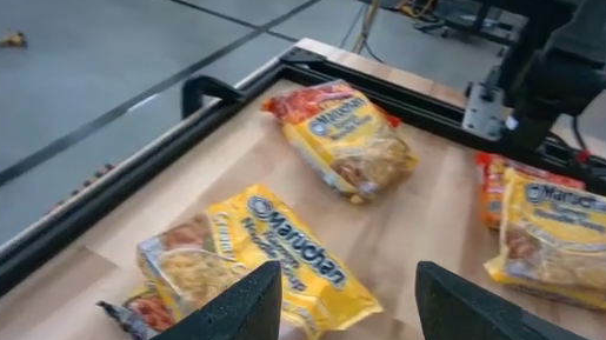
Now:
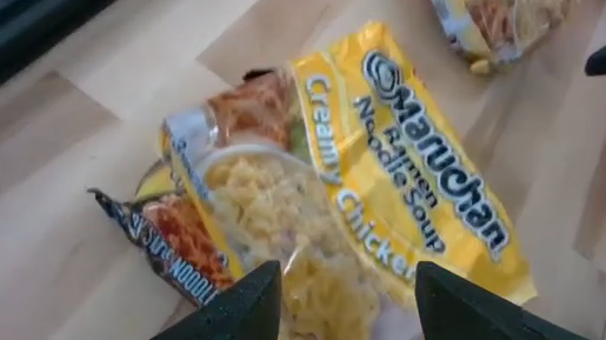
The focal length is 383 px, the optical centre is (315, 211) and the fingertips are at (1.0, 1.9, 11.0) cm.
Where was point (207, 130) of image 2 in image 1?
[160, 244]
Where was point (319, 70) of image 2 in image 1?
[221, 209]
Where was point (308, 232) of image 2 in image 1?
[215, 284]
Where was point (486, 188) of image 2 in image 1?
[330, 253]
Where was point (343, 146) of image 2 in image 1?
[235, 242]
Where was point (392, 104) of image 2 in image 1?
[267, 220]
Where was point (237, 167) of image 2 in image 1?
[175, 258]
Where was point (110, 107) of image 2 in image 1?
[113, 261]
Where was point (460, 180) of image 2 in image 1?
[313, 251]
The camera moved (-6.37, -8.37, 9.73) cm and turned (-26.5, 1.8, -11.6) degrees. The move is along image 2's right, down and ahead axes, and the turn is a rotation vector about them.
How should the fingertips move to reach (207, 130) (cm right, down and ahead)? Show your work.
Match in image 1: (160, 244)
Lens distortion: small
With the camera's turn undone = (160, 244) rotated by (26.5, -1.8, 11.6) degrees = (146, 21)
Disparity in y = 21 - 130 = -109 px
Pixels from centre = 21 - 211 = -190 px
Depth = (focal length * move down - pixels from centre * move ahead) / disparity = (383 * (-8.37) - (-190) * 9.73) / (-109) = (-3205.71 - (-1848.7)) / (-109) = -1357.01 / (-109) = 12.4 cm
Right of the camera = (x - centre x) * depth / focal length = (207 - 315) * 12.4 / 383 = -3.5 cm
Down from the camera = (y - centre y) * depth / focal length = (130 - 211) * 12.4 / 383 = -2.6 cm
Offset = (right, down, depth) - fingertips = (-3.5, -2.6, 12.4) - (1.0, 1.9, 11.0) = (-4.5, -4.5, 1.4) cm
Between the fingers? no
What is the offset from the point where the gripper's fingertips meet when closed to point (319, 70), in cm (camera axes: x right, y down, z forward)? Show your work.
Match in image 1: (221, 209)
Lens distortion: small
With the camera's turn undone = (221, 209) rotated by (26.5, -1.8, 11.6) degrees = (217, -7)
Disparity in x = 217 - 319 = -102 px
Pixels from centre = 217 - 315 = -98 px
Depth = (focal length * move right - pixels from centre * move ahead) / disparity = (383 * (-6.37) - (-98) * 9.73) / (-102) = (-2439.71 - (-953.54)) / (-102) = -1486.17 / (-102) = 14.6 cm
Right of the camera = (x - centre x) * depth / focal length = (319 - 315) * 14.6 / 383 = 0.2 cm
Down from the camera = (y - centre y) * depth / focal length = (70 - 211) * 14.6 / 383 = -5.4 cm
Offset = (right, down, depth) - fingertips = (0.2, -5.4, 14.6) - (1.0, 1.9, 11.0) = (-0.8, -7.3, 3.6) cm
Between the fingers? no
